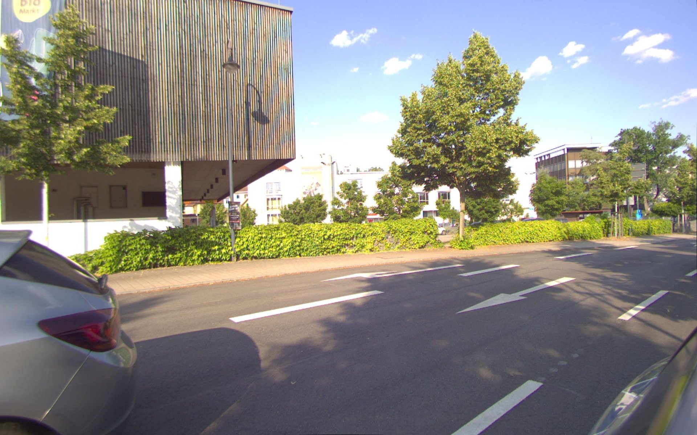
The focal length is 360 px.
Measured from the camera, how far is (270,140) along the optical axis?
13.1m

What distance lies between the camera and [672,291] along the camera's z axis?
271 inches

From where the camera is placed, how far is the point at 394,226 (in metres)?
14.7

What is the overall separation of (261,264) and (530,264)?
8.02m

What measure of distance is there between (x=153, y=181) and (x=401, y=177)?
11.8 meters

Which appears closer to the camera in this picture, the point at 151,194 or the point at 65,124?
the point at 65,124

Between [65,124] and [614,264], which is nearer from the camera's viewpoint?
[65,124]

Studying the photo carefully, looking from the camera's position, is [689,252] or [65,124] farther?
[689,252]

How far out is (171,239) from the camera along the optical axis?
10346 millimetres

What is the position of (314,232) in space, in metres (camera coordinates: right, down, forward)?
(-1.06, 0.66, 12.86)

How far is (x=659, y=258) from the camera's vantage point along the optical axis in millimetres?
12185

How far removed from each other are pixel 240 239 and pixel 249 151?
3.15m

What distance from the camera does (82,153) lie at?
23.4 feet

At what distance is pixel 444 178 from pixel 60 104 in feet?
42.3

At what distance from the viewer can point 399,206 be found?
2707cm

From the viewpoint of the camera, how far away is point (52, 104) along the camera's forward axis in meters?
7.61

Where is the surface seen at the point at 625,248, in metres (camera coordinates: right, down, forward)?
(12.48, 1.48, 15.96)

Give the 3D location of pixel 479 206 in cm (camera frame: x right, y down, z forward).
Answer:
(1532, -72, 4075)

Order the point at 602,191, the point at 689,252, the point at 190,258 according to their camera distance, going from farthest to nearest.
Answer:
1. the point at 602,191
2. the point at 689,252
3. the point at 190,258

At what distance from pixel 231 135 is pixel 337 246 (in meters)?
5.34

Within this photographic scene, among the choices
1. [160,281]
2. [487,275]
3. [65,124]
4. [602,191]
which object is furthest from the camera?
[602,191]

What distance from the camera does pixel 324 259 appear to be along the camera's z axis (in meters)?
11.7

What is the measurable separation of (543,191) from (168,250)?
108 feet
